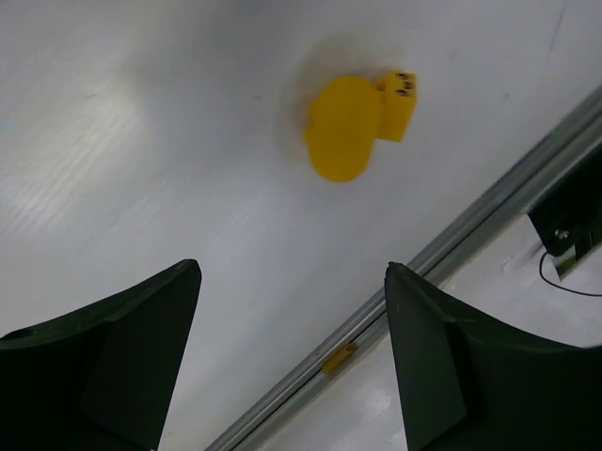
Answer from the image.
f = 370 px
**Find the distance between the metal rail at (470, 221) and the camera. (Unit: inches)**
13.1 in

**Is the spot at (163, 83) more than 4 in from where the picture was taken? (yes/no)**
Yes

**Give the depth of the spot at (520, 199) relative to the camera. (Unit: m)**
0.333 m

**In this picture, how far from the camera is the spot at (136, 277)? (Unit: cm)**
26.4 cm

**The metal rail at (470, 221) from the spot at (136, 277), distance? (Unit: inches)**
11.1 in

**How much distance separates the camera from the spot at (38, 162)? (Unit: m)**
0.214 m

